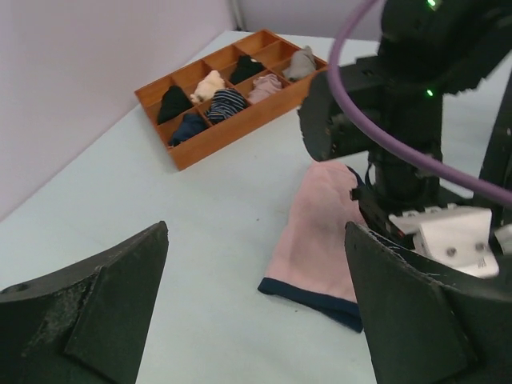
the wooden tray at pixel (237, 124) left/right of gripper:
Left.
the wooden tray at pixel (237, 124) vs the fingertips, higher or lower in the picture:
Higher.
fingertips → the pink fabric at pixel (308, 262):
26.9 cm.
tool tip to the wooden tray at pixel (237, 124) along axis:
37.0 cm.
